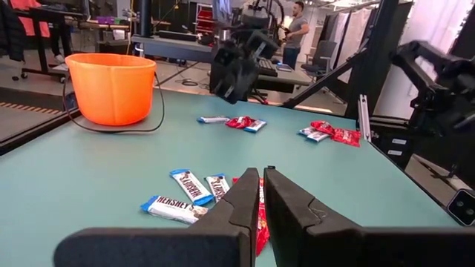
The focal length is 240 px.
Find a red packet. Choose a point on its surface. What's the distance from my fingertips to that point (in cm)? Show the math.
Where the fingertips would meet: pixel (261, 178), depth ≈ 11.0 cm
Red packet: pixel (346, 136), depth ≈ 64.6 cm
Forward = object depth - fingertip depth = 64.6 - 11.0 = 53.6 cm
Right of the fingertips ≈ 27.9 cm
Down from the fingertips ≈ -1.7 cm
Distance = √(forward² + right² + down²) = √(53.6² + 27.9² + (-1.7)²) = 60.5 cm
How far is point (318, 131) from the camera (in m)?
0.65
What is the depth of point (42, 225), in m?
0.27
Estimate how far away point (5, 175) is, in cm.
33.0
